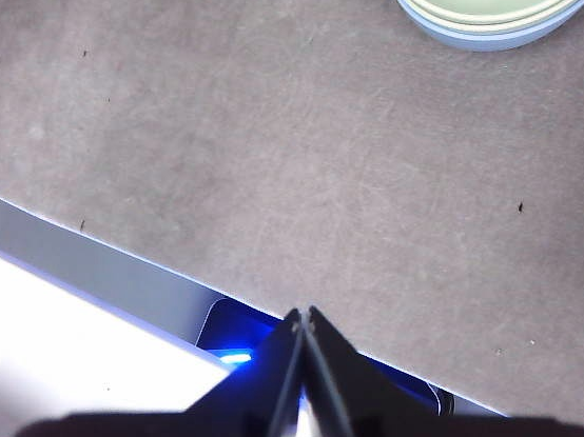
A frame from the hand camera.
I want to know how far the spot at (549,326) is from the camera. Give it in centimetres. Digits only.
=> 29.3
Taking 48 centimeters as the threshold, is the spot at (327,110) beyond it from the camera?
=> no
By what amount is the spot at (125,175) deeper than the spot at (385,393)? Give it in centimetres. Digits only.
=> 32.5
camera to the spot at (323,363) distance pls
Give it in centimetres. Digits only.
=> 9.7
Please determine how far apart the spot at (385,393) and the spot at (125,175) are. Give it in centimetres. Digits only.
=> 36.8
